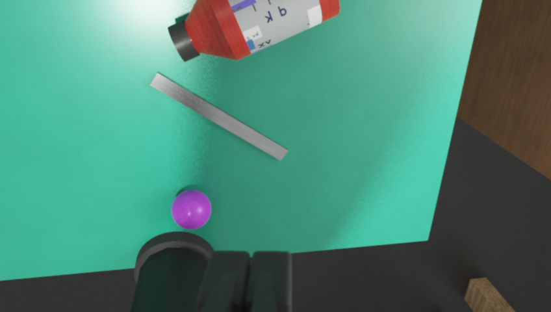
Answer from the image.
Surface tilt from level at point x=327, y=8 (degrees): 34
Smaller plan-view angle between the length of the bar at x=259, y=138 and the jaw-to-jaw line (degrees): 37
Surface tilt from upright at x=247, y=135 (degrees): 90
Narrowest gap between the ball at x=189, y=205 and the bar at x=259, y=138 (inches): 2.7
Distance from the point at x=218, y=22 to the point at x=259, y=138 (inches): 5.5
